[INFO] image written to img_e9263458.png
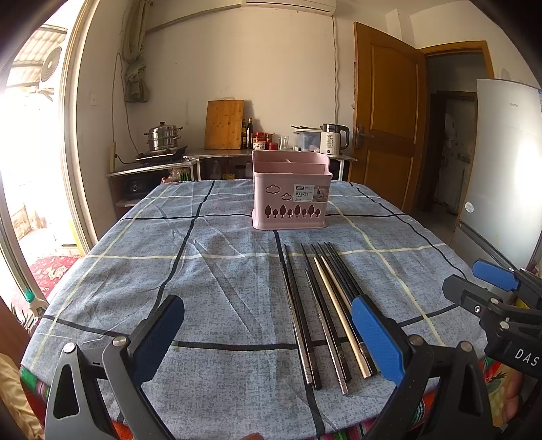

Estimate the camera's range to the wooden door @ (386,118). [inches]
50.3 inches

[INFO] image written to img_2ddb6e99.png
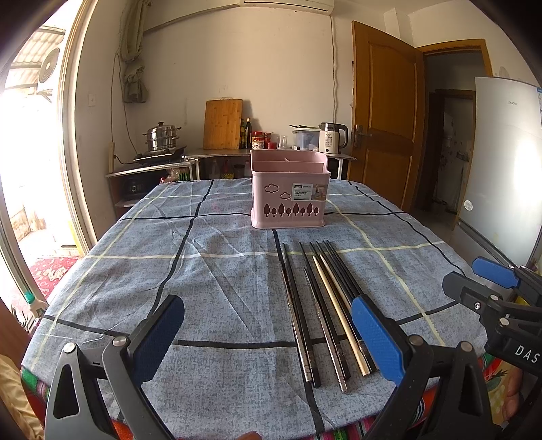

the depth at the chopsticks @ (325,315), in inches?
8.6 inches

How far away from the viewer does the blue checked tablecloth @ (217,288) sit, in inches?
9.9 inches

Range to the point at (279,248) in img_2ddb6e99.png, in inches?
13.4 inches

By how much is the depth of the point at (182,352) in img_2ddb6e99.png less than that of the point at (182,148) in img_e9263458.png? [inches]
49.0 inches

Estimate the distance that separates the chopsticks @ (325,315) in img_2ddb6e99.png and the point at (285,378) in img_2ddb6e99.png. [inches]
3.5 inches

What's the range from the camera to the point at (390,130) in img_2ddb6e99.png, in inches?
52.5 inches

